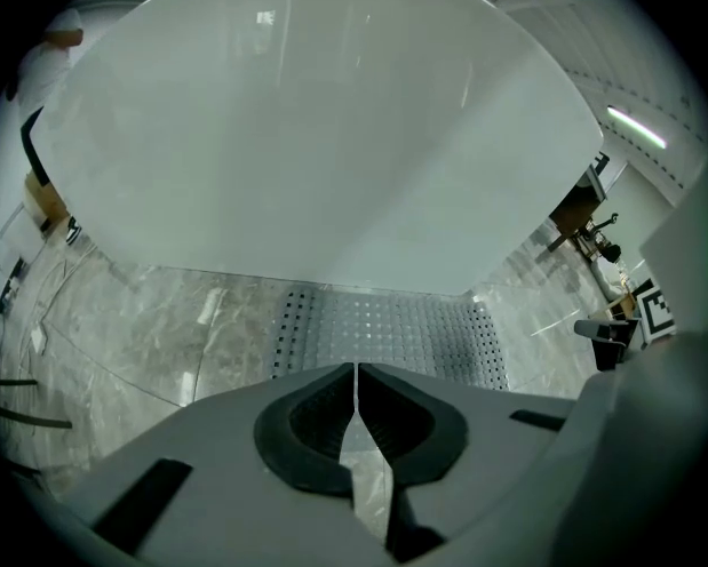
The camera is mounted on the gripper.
Taking depth into account, the spot at <302, 271> and the spot at <357, 226> are 0.183 metres apart.
From the viewpoint of this photo, the spot at <227, 319> is 0.348 metres away.
Seen from the camera, the spot at <295, 301> lies at a depth of 0.407 metres.
Taking depth into account, the spot at <227, 319> and the spot at <295, 301> are 0.170 metres apart.
The straight-line distance between the spot at <375, 241> and the spot at <382, 230> is 0.031 metres.
The image puts the spot at <375, 241> at a depth of 0.323 metres.
